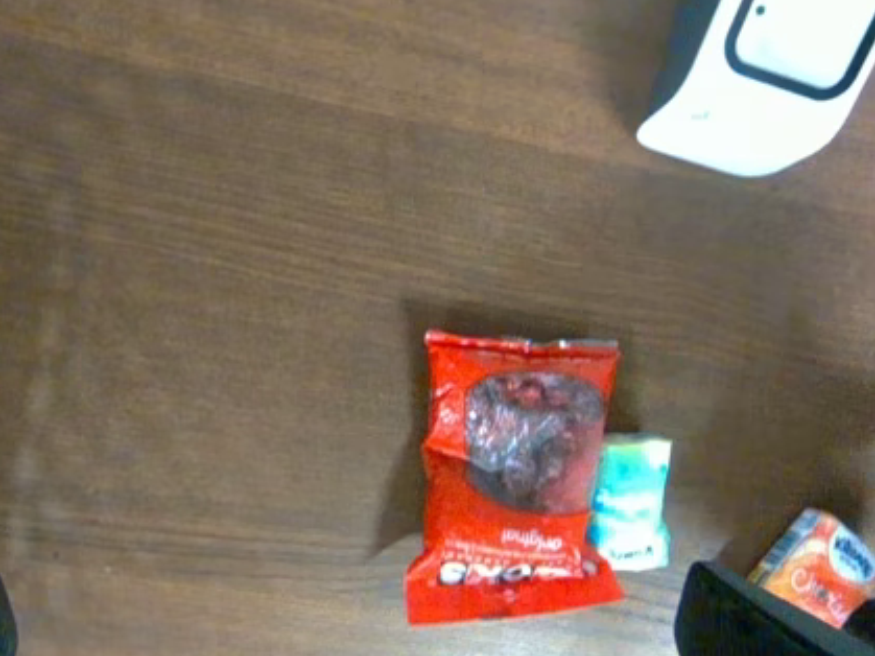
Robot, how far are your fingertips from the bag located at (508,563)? 29.1 centimeters from the fingertips.
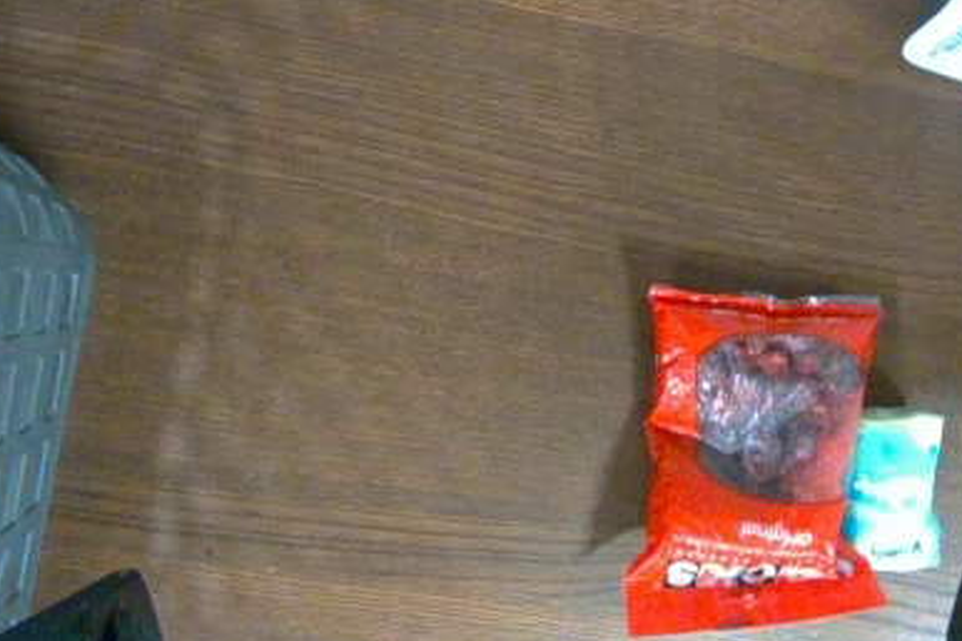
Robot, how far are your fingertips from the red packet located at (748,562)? 29.1 centimeters from the fingertips.
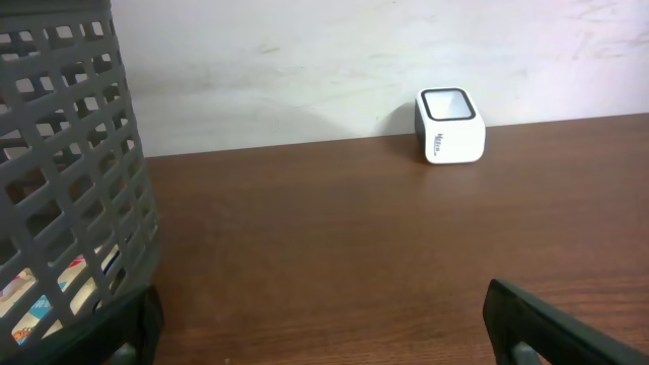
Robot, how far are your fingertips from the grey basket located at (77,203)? 20.1 centimeters from the fingertips.
